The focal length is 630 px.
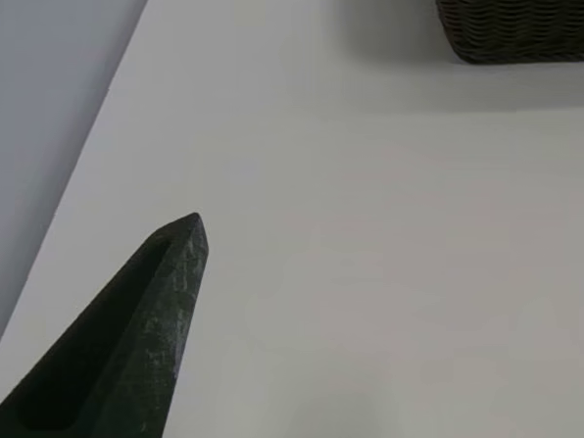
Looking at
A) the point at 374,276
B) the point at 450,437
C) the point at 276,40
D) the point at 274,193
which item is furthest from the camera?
the point at 276,40

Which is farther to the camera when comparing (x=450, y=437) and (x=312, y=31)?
(x=312, y=31)

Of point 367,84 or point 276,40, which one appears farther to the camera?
point 276,40

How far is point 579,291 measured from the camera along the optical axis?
30.8cm

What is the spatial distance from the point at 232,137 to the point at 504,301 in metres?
0.215

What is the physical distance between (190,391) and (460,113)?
0.242 m

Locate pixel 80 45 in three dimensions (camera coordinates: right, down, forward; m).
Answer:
(-0.147, -0.123, 0.485)

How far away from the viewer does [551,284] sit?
31.4 centimetres

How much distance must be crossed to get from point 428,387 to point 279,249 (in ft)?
0.394

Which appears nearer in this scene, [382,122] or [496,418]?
[496,418]

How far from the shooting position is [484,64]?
439mm

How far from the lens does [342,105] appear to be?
43.8 cm

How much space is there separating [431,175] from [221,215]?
0.423 ft

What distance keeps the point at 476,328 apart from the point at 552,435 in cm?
6.4

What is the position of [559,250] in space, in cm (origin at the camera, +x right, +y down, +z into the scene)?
(14.6, 1.7, 32.7)

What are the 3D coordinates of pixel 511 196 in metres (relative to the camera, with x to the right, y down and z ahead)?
(0.129, -0.014, 0.358)

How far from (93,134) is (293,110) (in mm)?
139

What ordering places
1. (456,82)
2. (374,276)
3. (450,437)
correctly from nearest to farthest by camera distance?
1. (450,437)
2. (374,276)
3. (456,82)

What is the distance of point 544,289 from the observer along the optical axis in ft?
1.028

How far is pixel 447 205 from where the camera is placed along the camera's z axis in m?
0.363

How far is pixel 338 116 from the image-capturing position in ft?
1.415

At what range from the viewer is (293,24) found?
1.681 ft

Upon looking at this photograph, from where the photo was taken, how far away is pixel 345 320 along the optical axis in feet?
1.069
